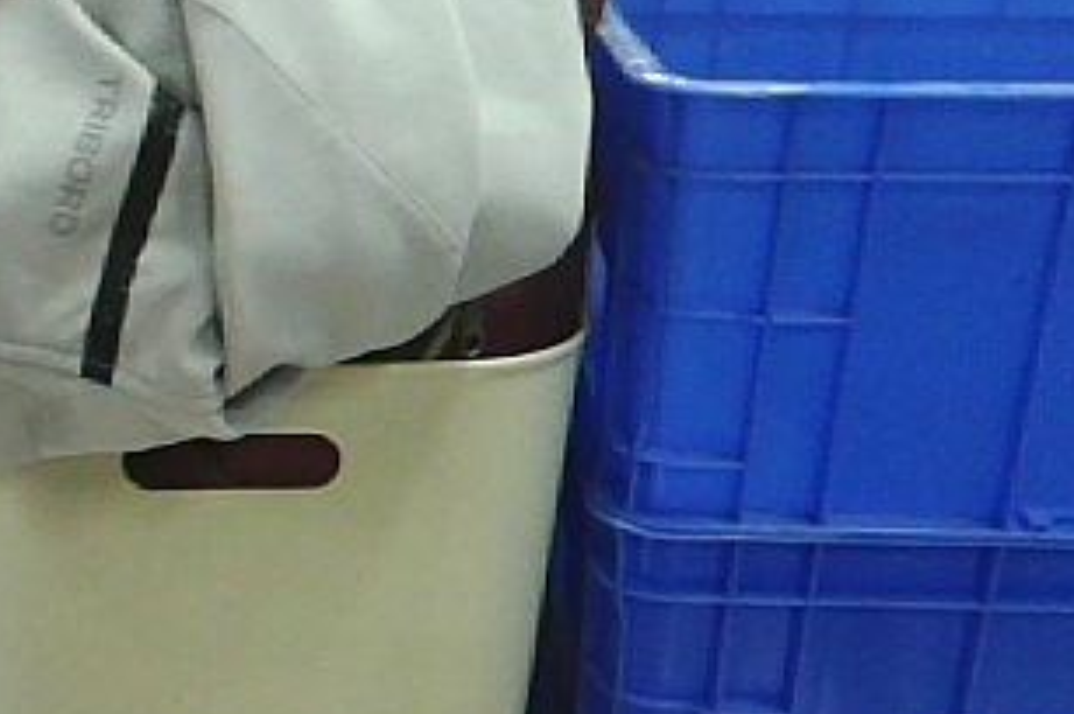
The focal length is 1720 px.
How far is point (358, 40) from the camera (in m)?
0.49
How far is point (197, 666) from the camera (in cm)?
64.1
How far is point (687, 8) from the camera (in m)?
0.84
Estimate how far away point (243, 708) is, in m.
0.65
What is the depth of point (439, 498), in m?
0.61
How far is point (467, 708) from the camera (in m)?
0.66
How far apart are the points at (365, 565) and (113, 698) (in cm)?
10.9
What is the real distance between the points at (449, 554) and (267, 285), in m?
0.17
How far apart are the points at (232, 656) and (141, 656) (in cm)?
3.4
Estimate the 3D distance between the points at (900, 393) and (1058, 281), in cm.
6.2
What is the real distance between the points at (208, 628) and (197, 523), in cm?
4.3
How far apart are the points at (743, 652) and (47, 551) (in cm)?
26.4
